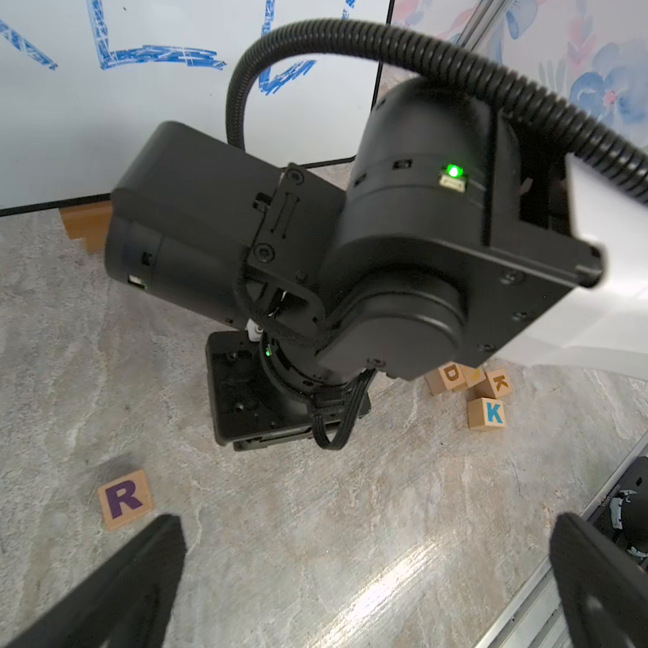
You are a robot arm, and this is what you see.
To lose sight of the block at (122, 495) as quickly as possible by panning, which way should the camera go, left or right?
right
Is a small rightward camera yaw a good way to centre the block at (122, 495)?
no
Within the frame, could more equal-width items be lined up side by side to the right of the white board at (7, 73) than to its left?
yes
